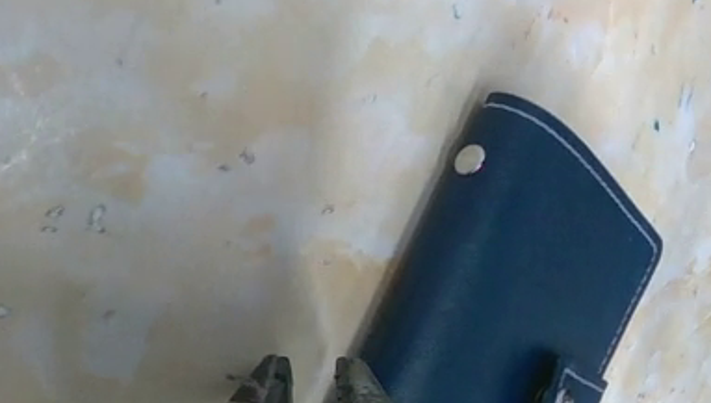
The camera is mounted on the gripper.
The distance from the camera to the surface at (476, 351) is 16.7 centimetres.
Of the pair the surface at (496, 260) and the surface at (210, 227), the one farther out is the surface at (496, 260).
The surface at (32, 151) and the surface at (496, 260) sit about 9.5 centimetres from each other.
